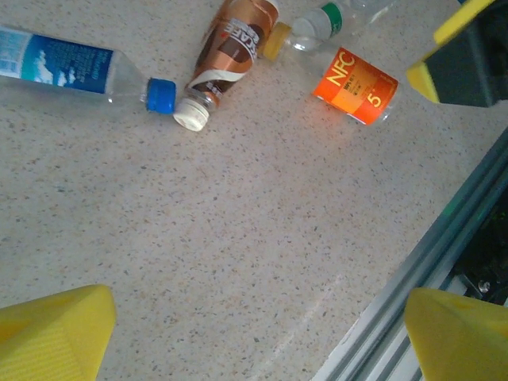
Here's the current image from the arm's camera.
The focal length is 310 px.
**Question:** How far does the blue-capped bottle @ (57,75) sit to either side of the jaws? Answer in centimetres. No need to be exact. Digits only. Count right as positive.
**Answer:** -16

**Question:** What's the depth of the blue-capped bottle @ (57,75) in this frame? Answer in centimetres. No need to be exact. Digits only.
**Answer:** 24

